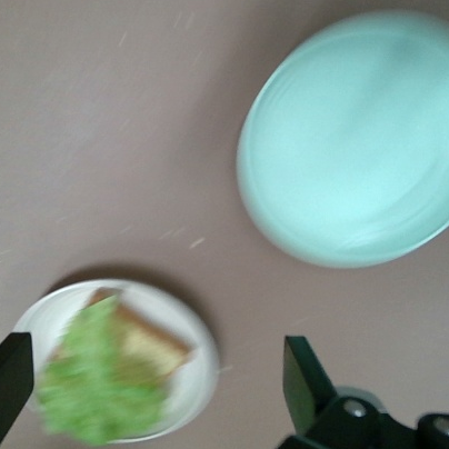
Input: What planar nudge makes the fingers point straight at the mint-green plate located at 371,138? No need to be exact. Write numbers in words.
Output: right: one hundred sixty-four millimetres; up: seventy-eight millimetres
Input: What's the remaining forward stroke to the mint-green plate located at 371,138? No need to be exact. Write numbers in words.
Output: two hundred four millimetres
